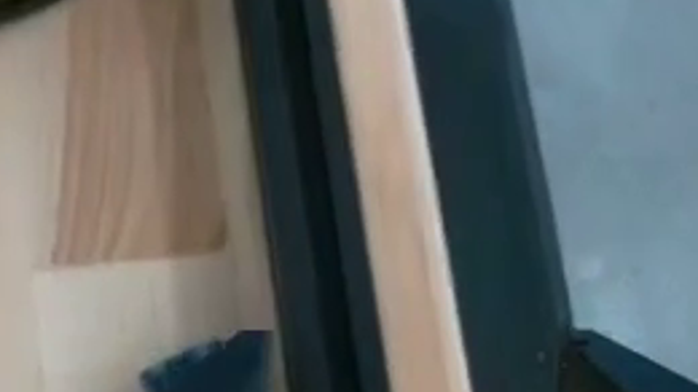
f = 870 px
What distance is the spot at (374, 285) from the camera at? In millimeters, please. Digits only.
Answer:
207
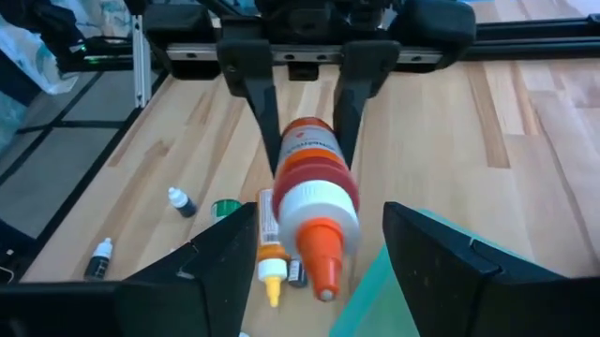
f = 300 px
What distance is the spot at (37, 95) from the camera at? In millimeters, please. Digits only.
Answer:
2401
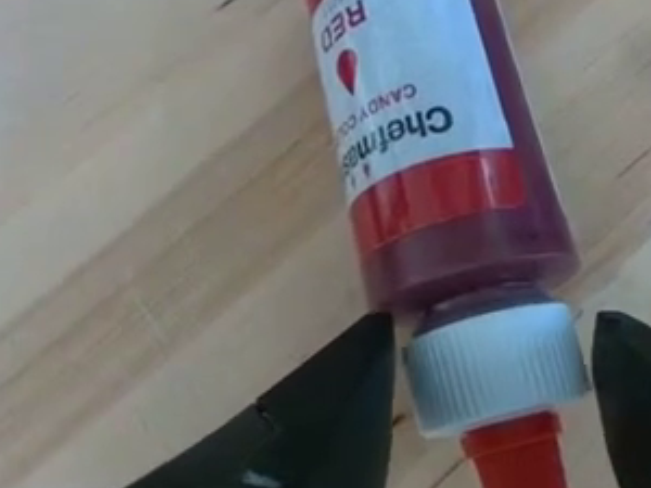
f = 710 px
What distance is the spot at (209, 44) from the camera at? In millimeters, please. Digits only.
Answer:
157
